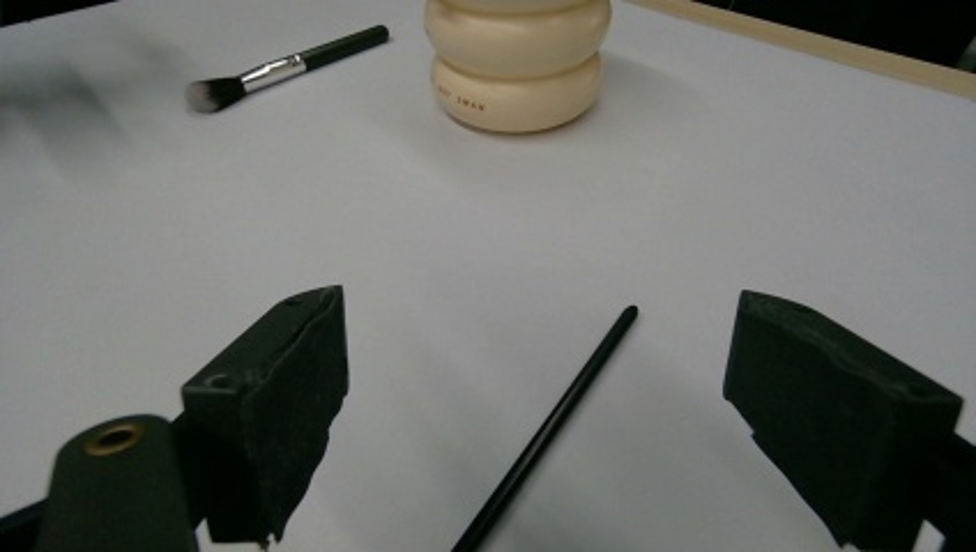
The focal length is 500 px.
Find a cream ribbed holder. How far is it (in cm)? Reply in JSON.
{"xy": [516, 74], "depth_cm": 25.6}
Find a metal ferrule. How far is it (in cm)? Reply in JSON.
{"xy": [275, 72], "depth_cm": 34.9}
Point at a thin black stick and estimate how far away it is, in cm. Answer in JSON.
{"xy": [507, 488], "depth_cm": 15.4}
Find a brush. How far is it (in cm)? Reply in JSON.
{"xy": [215, 95], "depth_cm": 32.4}
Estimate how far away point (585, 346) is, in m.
0.188
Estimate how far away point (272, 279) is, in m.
0.221
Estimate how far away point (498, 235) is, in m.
0.232
